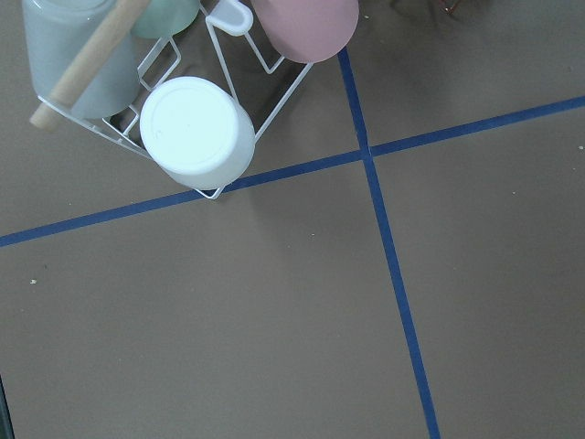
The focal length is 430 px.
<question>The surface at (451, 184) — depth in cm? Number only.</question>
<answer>40.4</answer>
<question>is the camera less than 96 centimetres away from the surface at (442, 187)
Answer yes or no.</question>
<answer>yes</answer>
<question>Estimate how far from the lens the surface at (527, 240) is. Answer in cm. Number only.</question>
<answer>40.1</answer>
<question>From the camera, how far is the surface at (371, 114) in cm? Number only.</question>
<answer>40.8</answer>
